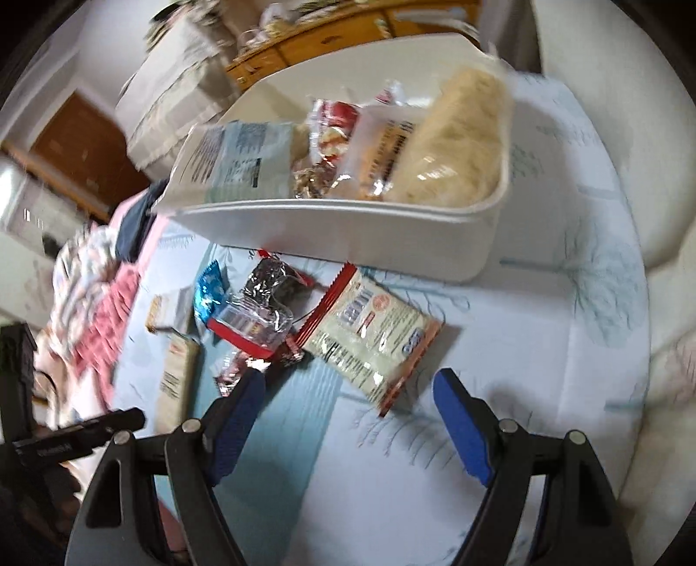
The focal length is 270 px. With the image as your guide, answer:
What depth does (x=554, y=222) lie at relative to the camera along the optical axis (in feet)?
0.50

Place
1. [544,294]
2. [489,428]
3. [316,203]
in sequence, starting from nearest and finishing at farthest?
[489,428], [316,203], [544,294]

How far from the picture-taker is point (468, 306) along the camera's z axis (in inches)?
6.62

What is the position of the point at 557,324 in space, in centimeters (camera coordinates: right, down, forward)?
(13.8, 1.7, 13.7)

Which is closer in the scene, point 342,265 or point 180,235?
point 342,265

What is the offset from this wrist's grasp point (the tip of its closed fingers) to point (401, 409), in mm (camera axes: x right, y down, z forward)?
(34, 36, 35)

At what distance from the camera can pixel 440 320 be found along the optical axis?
0.541ft

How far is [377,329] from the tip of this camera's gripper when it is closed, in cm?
5.4

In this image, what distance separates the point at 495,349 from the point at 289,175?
222 millimetres

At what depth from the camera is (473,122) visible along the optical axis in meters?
0.09

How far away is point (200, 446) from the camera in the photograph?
6.6 cm

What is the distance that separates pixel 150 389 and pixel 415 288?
1.191 ft

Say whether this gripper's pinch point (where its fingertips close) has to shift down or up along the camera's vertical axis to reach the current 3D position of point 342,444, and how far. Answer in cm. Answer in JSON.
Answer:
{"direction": "down", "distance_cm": 6.7}

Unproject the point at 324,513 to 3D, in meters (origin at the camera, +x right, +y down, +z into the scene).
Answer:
(-0.018, 0.162, 0.154)

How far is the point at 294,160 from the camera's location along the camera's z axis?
242 mm

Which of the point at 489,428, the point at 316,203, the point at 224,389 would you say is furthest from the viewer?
the point at 224,389

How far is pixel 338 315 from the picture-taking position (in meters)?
0.19

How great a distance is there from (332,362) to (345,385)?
0.02 meters

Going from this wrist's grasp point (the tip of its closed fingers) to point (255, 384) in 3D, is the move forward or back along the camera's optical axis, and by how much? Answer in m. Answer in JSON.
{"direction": "back", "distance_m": 0.023}

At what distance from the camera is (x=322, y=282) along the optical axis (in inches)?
8.61

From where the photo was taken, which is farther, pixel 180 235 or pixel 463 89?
pixel 180 235

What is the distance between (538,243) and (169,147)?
2.16m

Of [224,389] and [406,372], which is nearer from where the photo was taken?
[406,372]

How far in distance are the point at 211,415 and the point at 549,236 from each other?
228mm

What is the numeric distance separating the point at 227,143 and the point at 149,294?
0.957 ft

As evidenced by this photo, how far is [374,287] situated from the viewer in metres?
0.19

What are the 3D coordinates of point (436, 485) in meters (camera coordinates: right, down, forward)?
(0.057, 0.121, 0.136)
